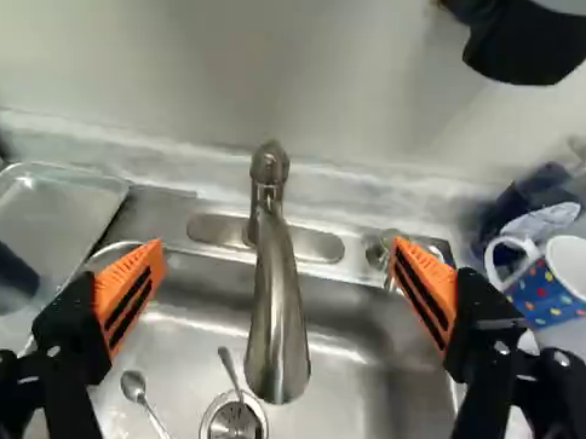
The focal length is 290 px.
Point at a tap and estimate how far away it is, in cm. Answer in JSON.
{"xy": [276, 318], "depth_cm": 21.7}
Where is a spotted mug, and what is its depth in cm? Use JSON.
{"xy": [566, 288], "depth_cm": 30.6}
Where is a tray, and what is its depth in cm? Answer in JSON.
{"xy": [69, 197], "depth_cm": 50.8}
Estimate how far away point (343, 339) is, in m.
0.550
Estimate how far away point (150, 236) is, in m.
0.474
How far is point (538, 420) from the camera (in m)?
0.097
